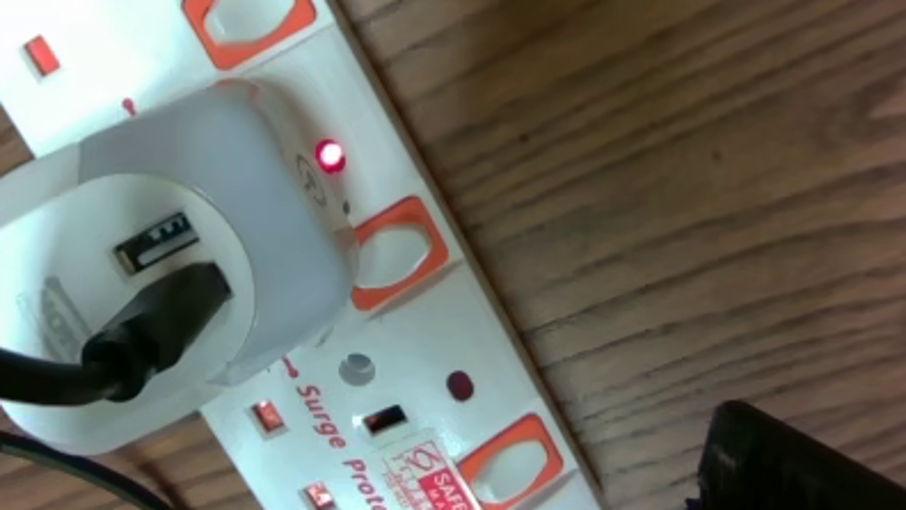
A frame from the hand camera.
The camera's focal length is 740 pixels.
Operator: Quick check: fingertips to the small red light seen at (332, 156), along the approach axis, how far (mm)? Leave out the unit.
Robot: 59
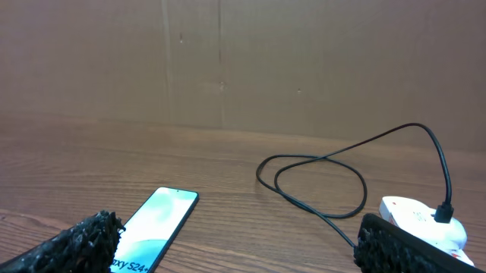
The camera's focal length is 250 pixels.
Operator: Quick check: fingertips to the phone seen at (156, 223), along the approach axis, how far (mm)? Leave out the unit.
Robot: 189
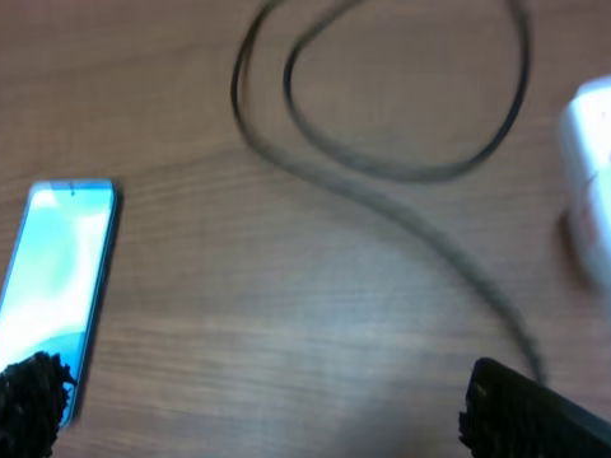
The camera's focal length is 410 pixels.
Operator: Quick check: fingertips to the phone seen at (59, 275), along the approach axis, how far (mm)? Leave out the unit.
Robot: 170
